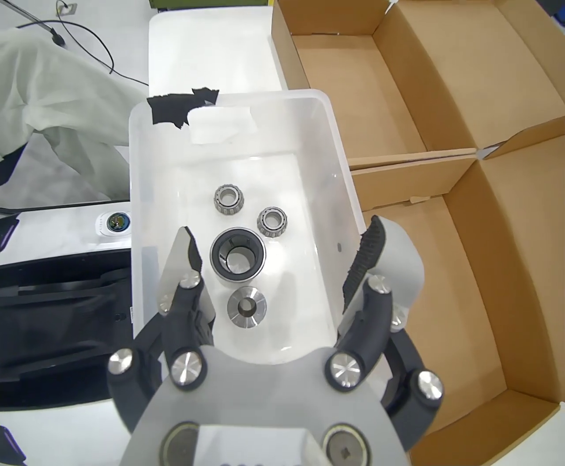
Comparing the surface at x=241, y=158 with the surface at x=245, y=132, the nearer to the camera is the surface at x=245, y=132.
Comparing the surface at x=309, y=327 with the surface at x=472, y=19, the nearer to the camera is the surface at x=309, y=327.
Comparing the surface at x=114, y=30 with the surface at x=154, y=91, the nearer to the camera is the surface at x=154, y=91.
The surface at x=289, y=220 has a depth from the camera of 279 millimeters.
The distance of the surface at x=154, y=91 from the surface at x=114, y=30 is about 1317 millimeters.
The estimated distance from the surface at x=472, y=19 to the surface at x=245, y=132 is 447 millimeters.
